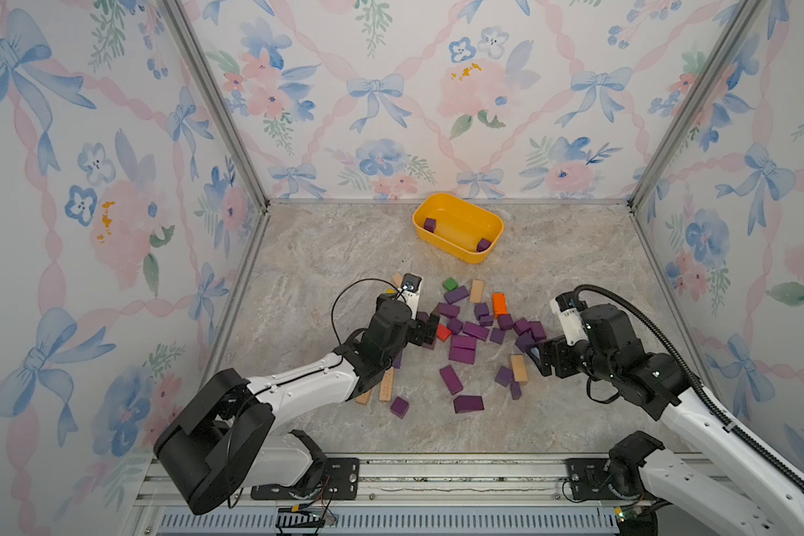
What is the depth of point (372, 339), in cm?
66.0
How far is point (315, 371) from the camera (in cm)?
55.8
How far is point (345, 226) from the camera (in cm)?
117.4
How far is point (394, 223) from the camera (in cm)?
118.0
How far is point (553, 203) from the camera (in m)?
1.256
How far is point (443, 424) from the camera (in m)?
0.825
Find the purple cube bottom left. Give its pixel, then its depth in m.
(399, 406), 0.825 m
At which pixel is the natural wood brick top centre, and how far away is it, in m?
(476, 291), 1.024 m
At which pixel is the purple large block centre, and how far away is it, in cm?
(461, 349), 92.1 cm
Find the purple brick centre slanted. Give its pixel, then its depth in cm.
(471, 330), 95.6 cm
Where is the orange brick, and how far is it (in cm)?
(500, 301), 99.5 cm
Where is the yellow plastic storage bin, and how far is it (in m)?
(461, 223), 1.166 m
